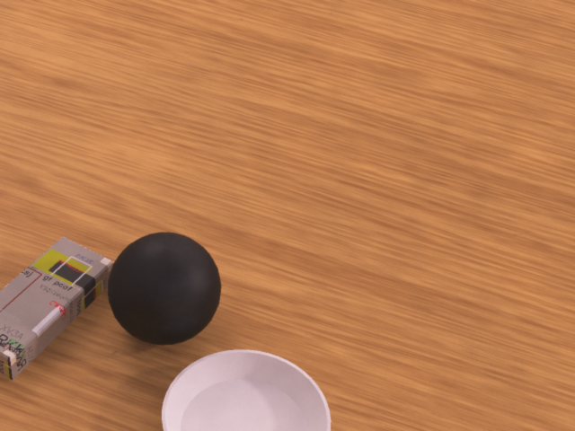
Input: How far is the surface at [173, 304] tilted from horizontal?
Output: 62 degrees
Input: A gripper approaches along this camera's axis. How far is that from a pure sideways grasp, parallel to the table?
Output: 41 degrees
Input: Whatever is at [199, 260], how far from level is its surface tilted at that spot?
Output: 36 degrees
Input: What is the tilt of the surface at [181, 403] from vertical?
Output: 37 degrees
